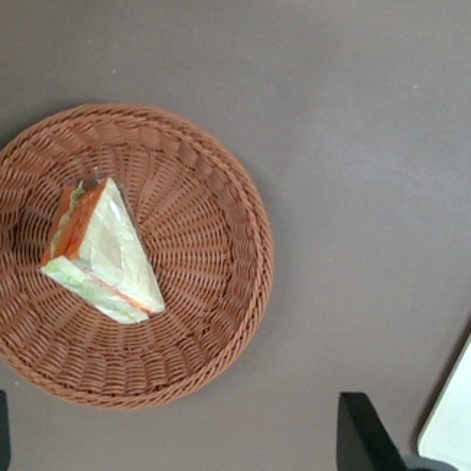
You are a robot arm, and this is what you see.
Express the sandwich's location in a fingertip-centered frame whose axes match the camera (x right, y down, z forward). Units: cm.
[-8.9, -2.3, 29.3]

